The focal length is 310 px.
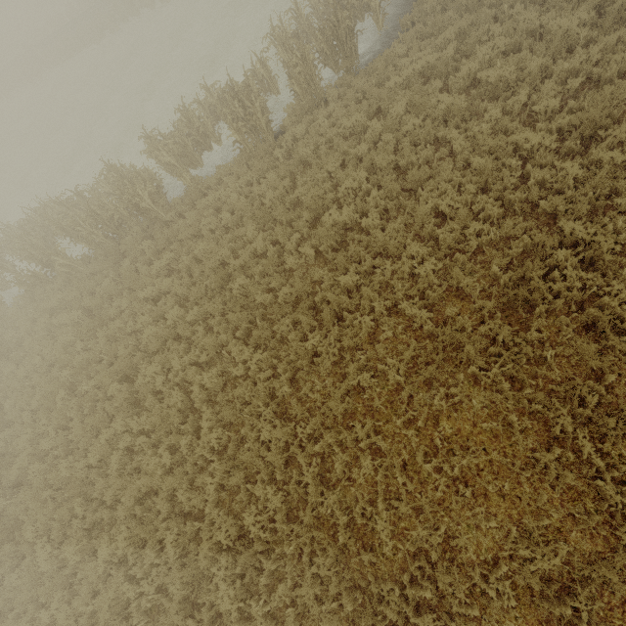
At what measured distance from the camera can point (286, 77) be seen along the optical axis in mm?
14133

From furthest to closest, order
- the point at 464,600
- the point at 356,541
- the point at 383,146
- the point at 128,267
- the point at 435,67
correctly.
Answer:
1. the point at 128,267
2. the point at 435,67
3. the point at 383,146
4. the point at 356,541
5. the point at 464,600

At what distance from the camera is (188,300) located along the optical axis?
34.4ft

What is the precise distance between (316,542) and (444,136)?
10460 mm

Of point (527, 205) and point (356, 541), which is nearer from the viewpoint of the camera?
point (356, 541)

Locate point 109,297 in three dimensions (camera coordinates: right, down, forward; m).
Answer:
(-7.95, -0.59, 12.20)

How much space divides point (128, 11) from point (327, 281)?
3452 centimetres

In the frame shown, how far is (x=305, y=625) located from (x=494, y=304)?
717cm

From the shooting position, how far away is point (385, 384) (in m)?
6.93

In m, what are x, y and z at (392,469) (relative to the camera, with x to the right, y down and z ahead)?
(1.59, 3.13, 6.25)

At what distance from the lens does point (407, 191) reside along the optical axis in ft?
28.5

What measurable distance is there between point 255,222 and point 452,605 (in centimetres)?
1002

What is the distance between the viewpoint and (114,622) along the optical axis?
679 cm

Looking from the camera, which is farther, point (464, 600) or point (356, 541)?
point (356, 541)

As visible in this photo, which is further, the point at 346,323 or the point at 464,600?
the point at 346,323

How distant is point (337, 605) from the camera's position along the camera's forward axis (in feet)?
18.6

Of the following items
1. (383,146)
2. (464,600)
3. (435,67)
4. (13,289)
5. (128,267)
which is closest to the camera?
(464,600)

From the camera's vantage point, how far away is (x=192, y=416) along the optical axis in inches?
332

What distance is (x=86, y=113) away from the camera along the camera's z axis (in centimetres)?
2373

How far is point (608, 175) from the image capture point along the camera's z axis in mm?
6781

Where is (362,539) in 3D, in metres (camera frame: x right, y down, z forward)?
(0.95, 4.34, 6.00)

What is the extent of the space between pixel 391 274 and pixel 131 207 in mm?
10028
